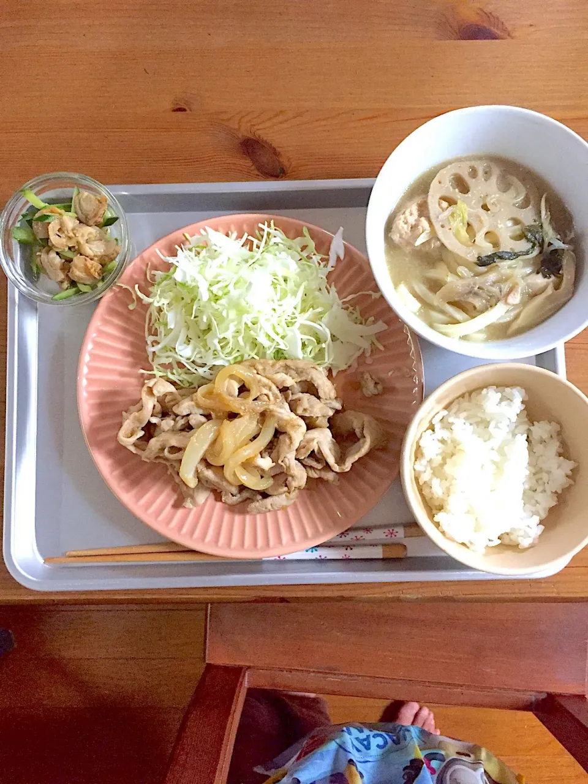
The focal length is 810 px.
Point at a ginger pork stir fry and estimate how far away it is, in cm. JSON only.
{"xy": [250, 433], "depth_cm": 50.6}
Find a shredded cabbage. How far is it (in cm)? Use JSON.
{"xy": [252, 307], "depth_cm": 52.8}
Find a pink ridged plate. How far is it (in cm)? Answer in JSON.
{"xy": [214, 517], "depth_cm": 52.5}
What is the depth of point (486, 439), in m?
0.499
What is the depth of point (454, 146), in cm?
47.8
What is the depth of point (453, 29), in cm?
57.3
